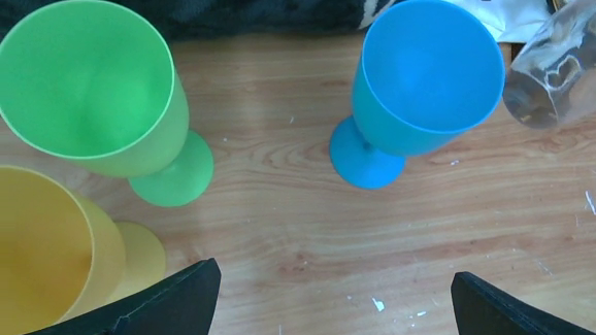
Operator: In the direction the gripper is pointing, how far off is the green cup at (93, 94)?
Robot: approximately 146 millimetres
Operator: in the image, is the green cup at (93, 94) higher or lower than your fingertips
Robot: higher
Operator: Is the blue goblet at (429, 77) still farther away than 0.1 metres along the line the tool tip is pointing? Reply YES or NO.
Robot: YES
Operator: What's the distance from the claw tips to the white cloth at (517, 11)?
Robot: approximately 397 millimetres
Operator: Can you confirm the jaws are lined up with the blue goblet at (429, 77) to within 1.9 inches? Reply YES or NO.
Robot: NO
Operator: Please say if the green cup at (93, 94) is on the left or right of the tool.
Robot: left
